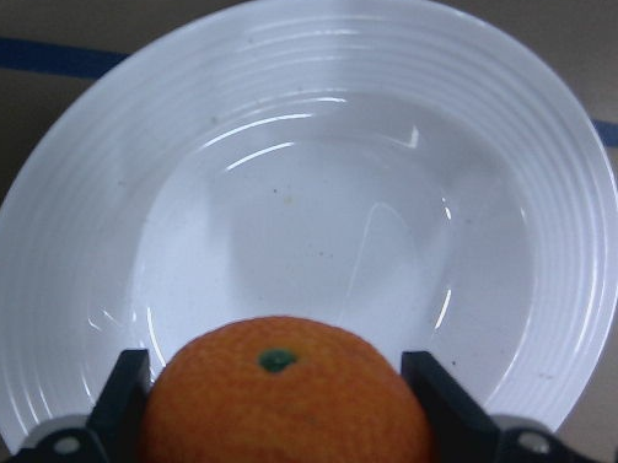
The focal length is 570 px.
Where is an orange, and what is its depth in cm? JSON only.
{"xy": [278, 388], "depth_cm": 14.1}
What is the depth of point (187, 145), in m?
0.175
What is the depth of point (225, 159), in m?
0.185
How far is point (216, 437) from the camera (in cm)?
13.4
